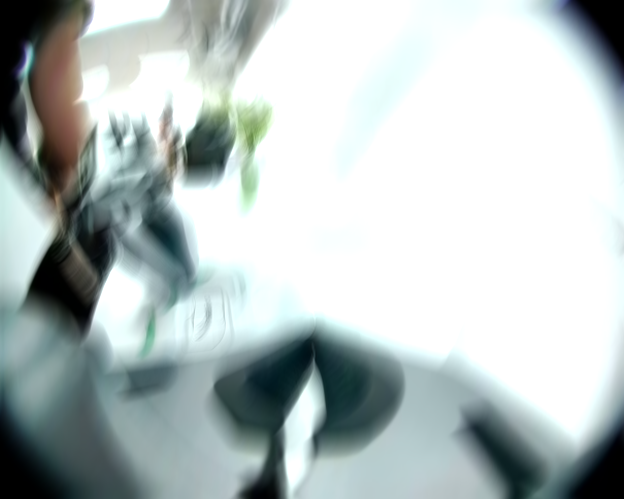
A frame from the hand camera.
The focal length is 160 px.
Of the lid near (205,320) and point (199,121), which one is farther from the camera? It would be point (199,121).
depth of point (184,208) The depth is 0.395 m.
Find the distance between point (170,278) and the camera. I'd say 0.125 m.
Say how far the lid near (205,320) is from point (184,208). approx 0.447 m
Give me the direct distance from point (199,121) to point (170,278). Just about 1.554 m.
